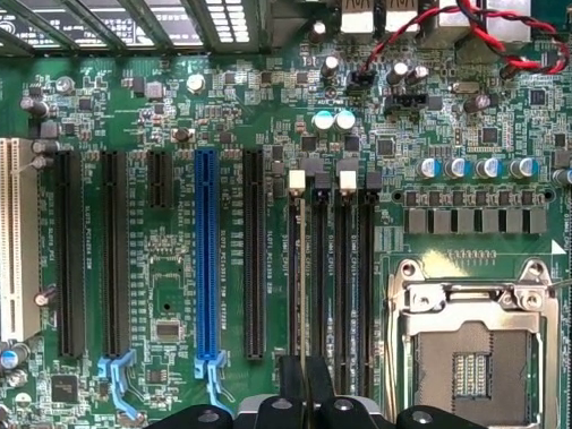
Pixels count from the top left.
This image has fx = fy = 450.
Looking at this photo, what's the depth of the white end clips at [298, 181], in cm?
about 18.0 centimetres

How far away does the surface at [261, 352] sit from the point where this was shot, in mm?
about 198 millimetres

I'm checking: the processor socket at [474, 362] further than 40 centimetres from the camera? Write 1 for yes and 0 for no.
0

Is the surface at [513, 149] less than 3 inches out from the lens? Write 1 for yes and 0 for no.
0

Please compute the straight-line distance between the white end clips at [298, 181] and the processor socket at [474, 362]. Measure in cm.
about 11.3 centimetres

